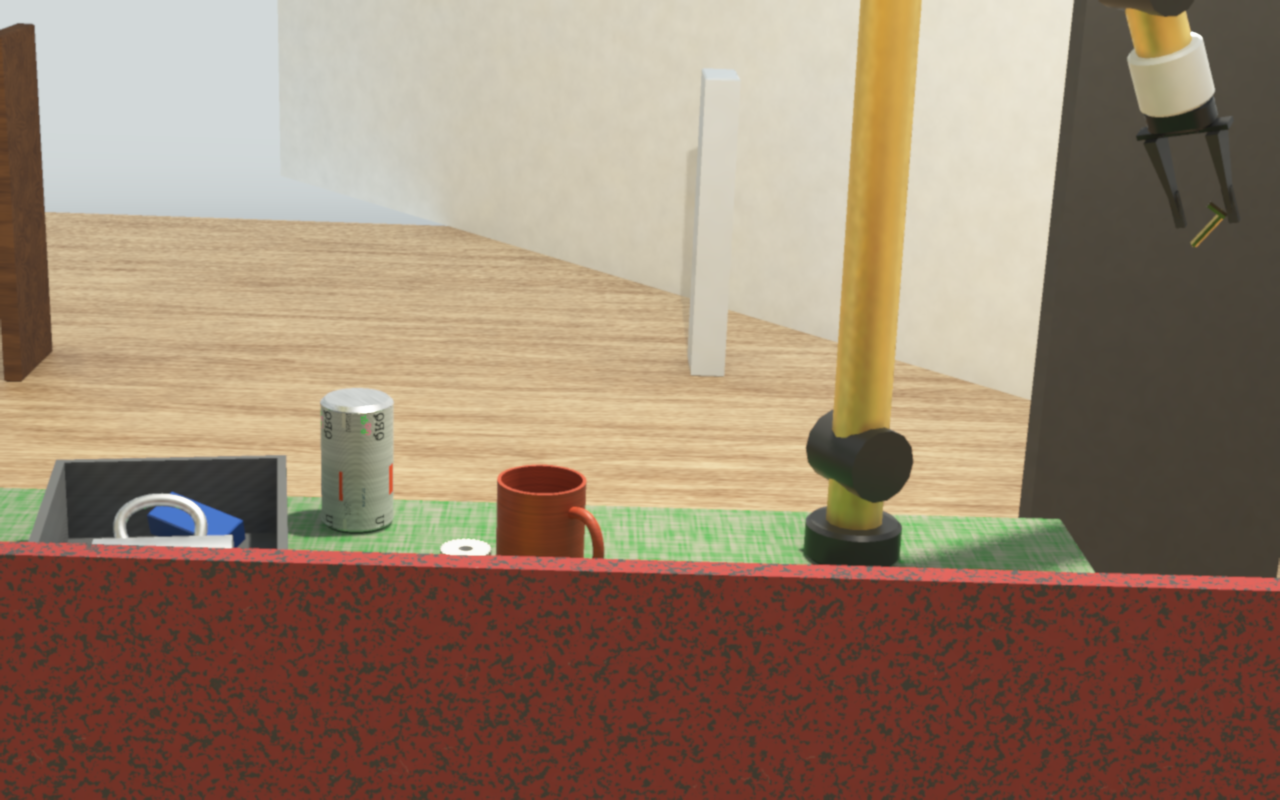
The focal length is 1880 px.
### i need the depth for the hex key seen at (1210, 225)
Measure in feet.
6 feet.

### From where this photo was taken, how far away is the can seen at (356, 460)?
A) 30 feet B) 10 feet C) 17 feet D) 6 feet
D) 6 feet

### Tell me the distance from the camera to the surface at (894, 16).
A) 2 feet B) 5 feet
B) 5 feet

### Calculate the distance from the hex key seen at (1210, 225) to the can seen at (356, 460).
A) 1 foot B) 3 feet
B) 3 feet

### Give me the range from the camera to the mug seen at (544, 513).
A) 9 feet B) 5 feet
B) 5 feet

